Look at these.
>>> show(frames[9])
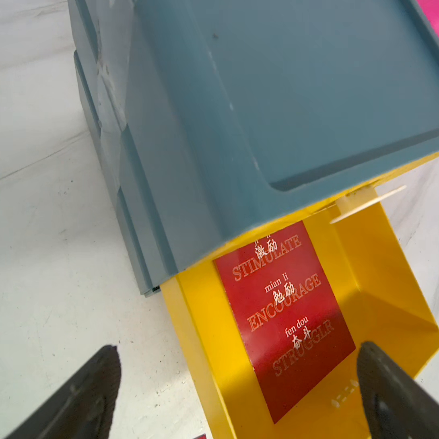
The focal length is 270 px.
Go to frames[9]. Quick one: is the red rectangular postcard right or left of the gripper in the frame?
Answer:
right
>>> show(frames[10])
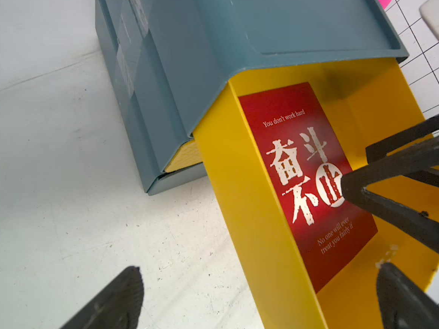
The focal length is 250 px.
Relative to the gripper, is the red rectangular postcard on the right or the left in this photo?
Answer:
right
